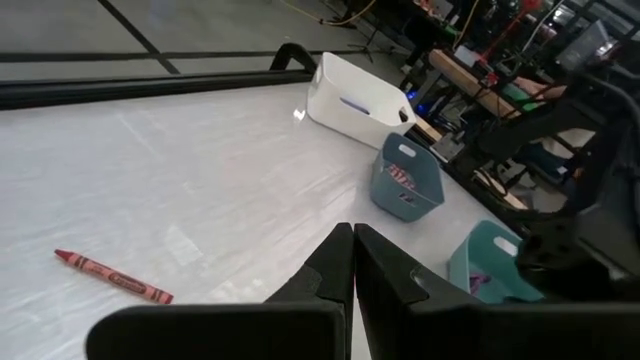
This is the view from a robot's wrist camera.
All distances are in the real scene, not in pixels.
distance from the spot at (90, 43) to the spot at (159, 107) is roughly 165.3 cm
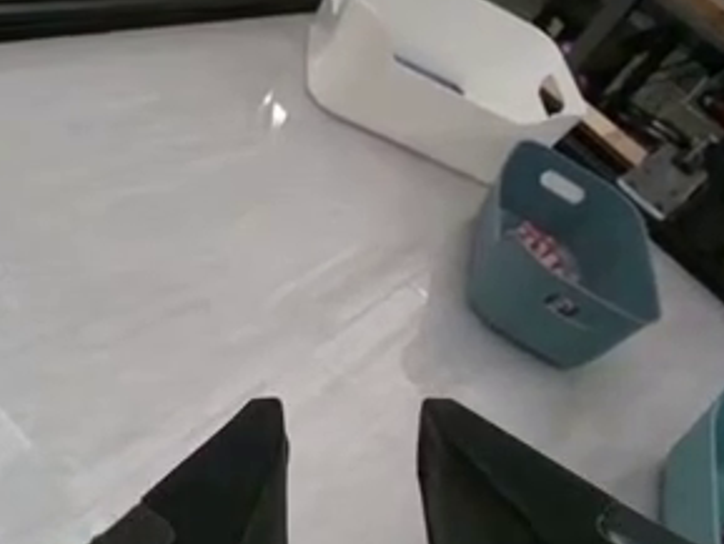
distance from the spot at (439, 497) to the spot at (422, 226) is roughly 47.2 cm
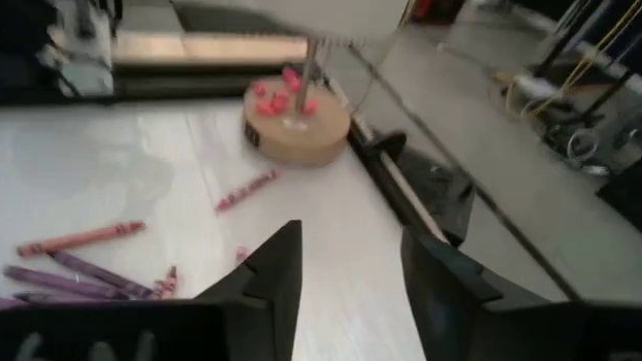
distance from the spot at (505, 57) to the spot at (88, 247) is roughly 427.7 cm
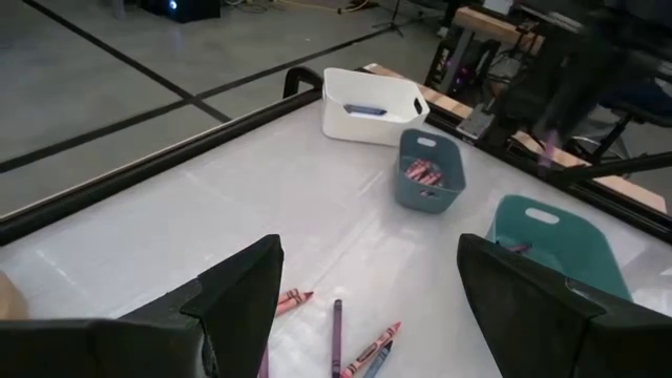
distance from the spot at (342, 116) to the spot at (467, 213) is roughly 27.6 cm
